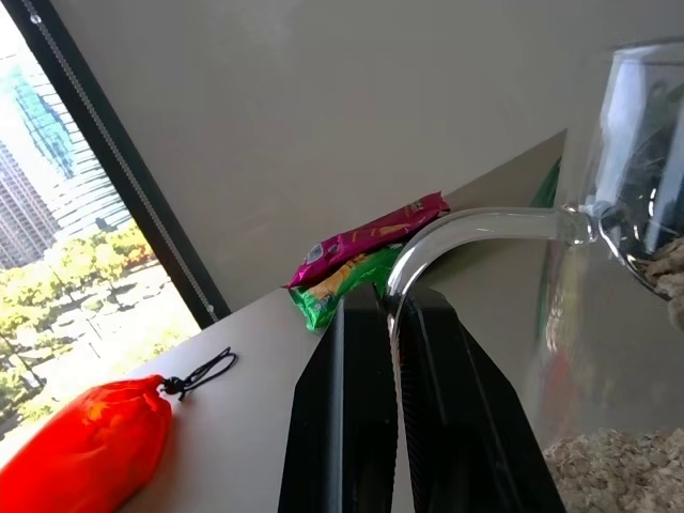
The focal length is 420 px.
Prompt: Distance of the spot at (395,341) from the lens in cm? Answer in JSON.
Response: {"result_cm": 9.0}

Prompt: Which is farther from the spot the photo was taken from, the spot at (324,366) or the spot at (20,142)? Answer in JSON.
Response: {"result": "spot at (20,142)"}

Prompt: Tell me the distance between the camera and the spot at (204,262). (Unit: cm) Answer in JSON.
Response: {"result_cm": 95.7}

